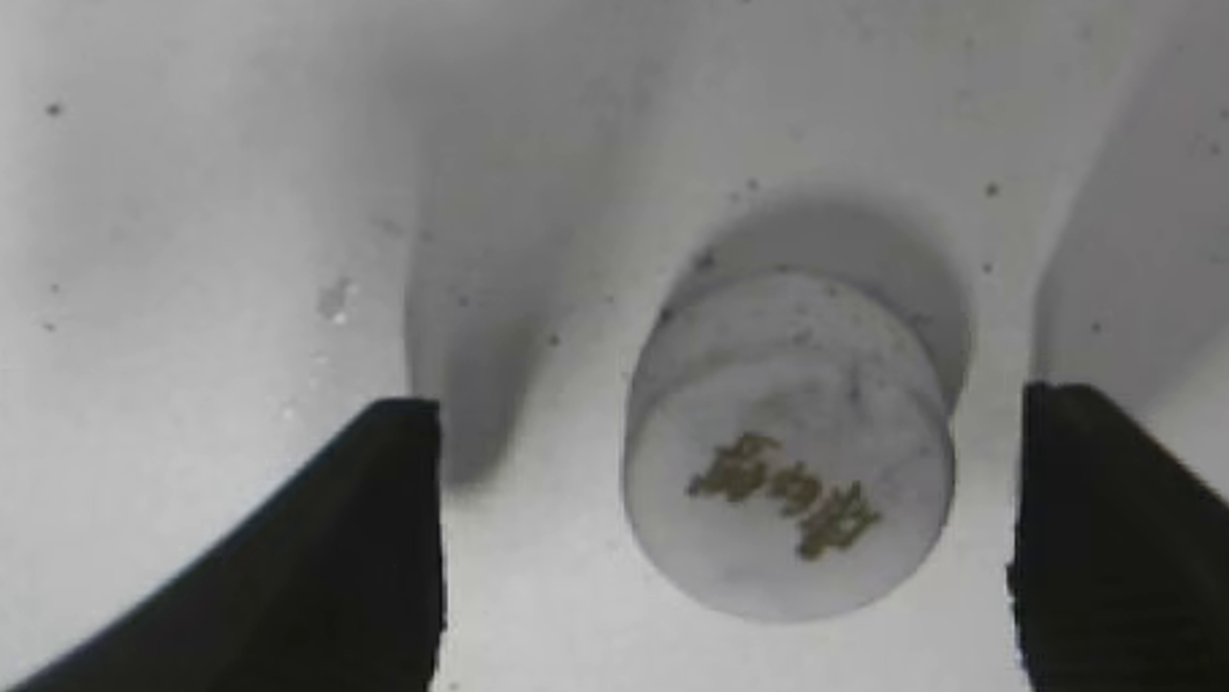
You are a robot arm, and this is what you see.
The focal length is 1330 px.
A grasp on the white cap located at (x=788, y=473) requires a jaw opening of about twenty-seven millimetres.
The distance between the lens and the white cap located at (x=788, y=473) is one hundred nine millimetres.
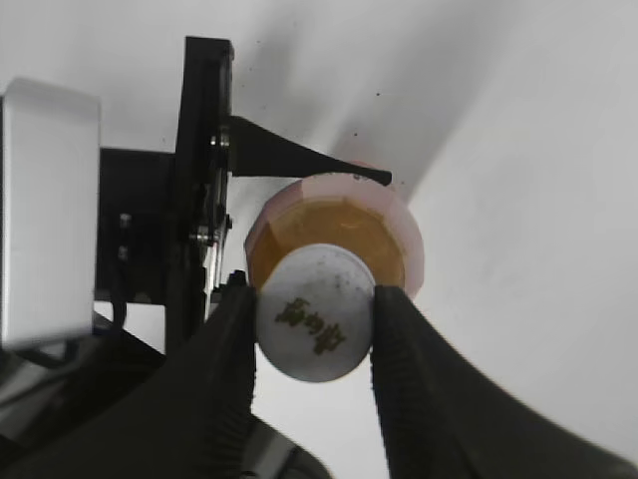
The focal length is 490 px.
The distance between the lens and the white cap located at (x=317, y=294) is one hundred six millimetres.
